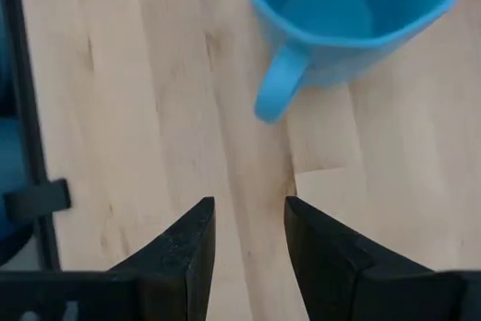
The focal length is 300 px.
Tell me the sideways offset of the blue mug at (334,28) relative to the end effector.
0.064 meters right, more or less.
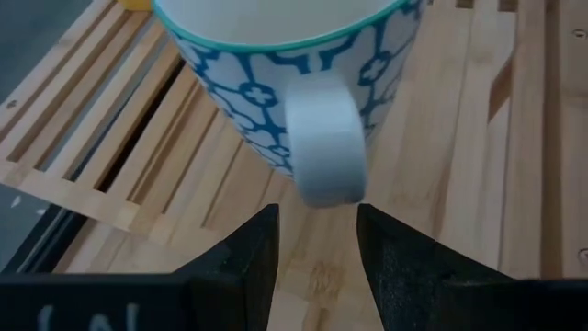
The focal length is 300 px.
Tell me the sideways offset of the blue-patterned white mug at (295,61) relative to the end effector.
0.010 meters left, more or less.
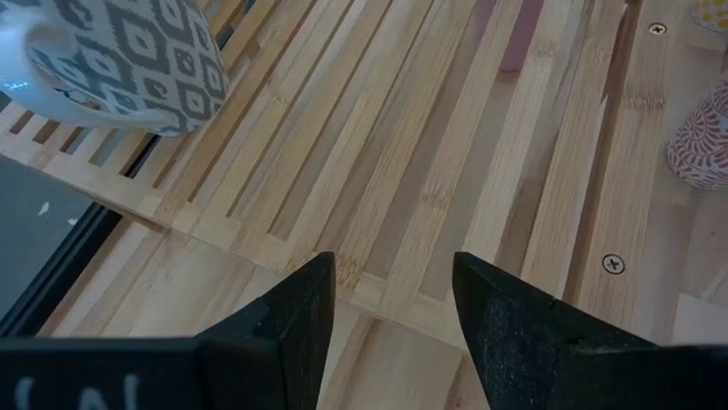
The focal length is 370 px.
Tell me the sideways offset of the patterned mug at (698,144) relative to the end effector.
0.262 meters right, more or less.
